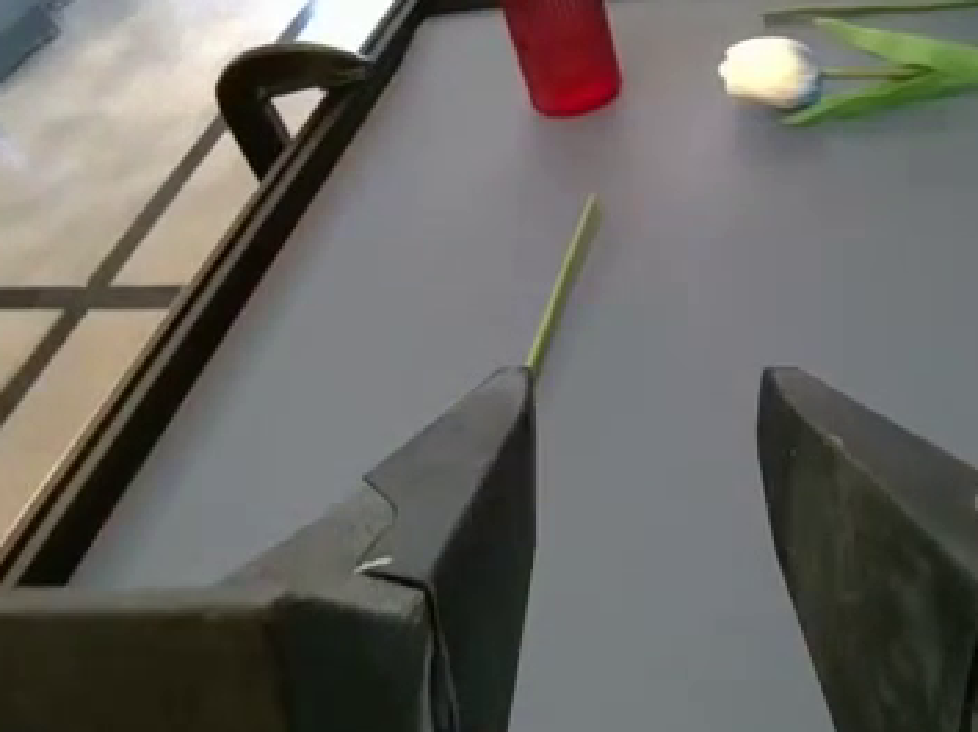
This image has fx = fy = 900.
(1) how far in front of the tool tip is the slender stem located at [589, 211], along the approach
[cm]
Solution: Roughly 30.6cm.
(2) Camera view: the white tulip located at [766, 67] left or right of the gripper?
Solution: Right.
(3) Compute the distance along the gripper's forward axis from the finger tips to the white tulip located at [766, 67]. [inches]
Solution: Roughly 13.3in.
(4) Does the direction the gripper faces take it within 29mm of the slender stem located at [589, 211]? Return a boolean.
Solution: False
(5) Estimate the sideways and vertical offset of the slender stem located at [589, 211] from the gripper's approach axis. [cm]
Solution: 0.1cm right / 6.8cm down.
